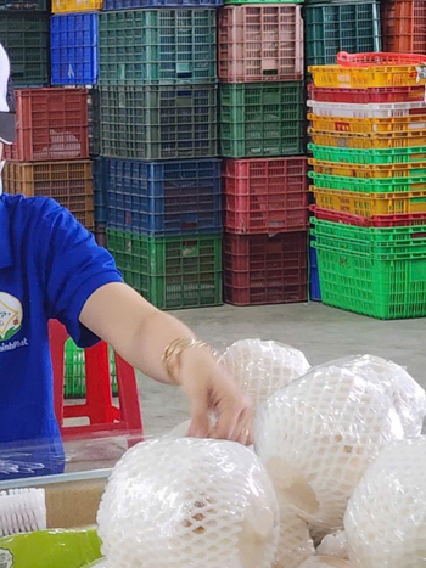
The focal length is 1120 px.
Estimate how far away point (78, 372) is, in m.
5.582
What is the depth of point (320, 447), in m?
1.138
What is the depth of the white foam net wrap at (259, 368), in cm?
138.6
